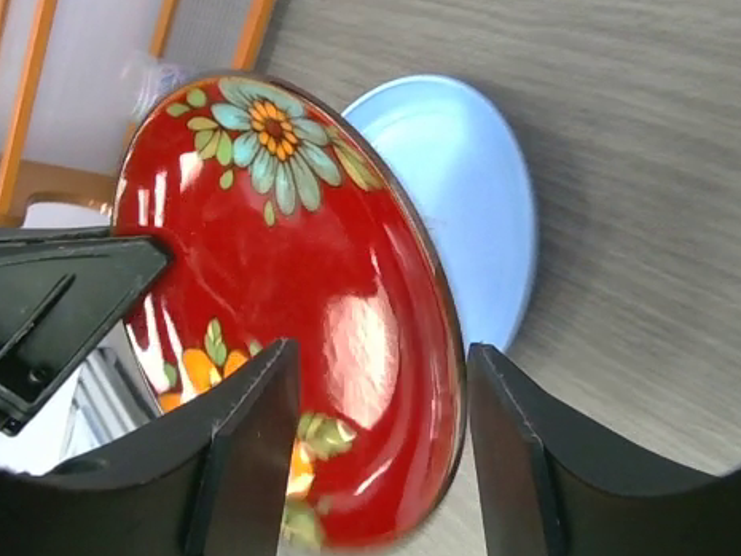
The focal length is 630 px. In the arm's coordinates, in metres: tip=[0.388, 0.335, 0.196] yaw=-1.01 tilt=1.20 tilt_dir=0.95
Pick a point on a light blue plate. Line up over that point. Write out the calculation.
Light blue plate: pixel (434, 128)
Where the gripper would land: (420, 355)
Offset right in the picture ~ -0.118 m (measured in the arm's xy plane; from this camera angle, the point appears right of the landing spot)
Offset up in the picture ~ 0.141 m
Picture right, in the arm's axes = (cos(yaw), sin(yaw)) = (cos(-1.01), sin(-1.01)) = (0.532, -0.847)
Picture up, in the arm's axes = (-sin(yaw), cos(yaw)) = (0.847, 0.532)
Move = offset right * picture right + offset up * picture up = -0.118 * (0.532, -0.847) + 0.141 * (0.847, 0.532) = (0.057, 0.175) m
Goal = tip + move = (0.388, 0.335) + (0.057, 0.175) = (0.445, 0.510) m
Length of the move = sqrt(0.057**2 + 0.175**2) = 0.184 m
Lined up before moving (within 0.02 m)? 0.184 >= 0.02, so no
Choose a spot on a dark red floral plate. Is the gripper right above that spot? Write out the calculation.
Dark red floral plate: pixel (297, 238)
Where the gripper would land: (420, 355)
Offset right in the picture ~ -0.040 m
Offset up in the picture ~ 0.036 m
Picture right, in the arm's axes = (cos(yaw), sin(yaw)) = (cos(-1.01), sin(-1.01)) = (0.532, -0.847)
Picture up, in the arm's axes = (-sin(yaw), cos(yaw)) = (0.847, 0.532)
Move = offset right * picture right + offset up * picture up = -0.040 * (0.532, -0.847) + 0.036 * (0.847, 0.532) = (0.009, 0.053) m
Goal = tip + move = (0.388, 0.335) + (0.009, 0.053) = (0.397, 0.388) m
Length of the move = sqrt(0.009**2 + 0.053**2) = 0.054 m
Lined up (within 0.02 m)? 0.054 >= 0.02, so no
